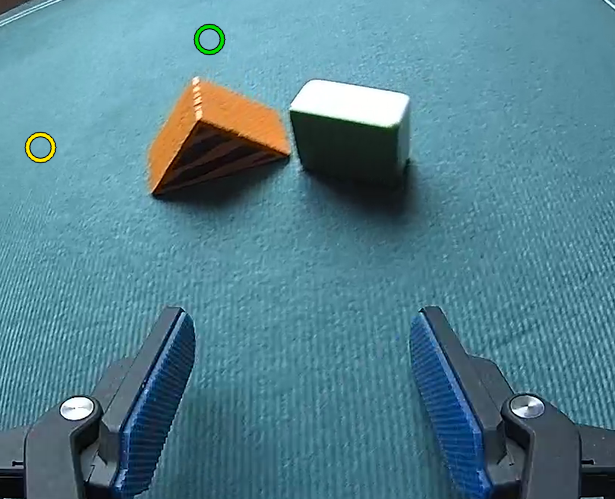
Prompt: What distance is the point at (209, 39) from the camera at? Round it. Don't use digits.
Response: twenty-five centimetres

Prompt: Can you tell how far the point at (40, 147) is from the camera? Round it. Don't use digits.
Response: twenty-two centimetres

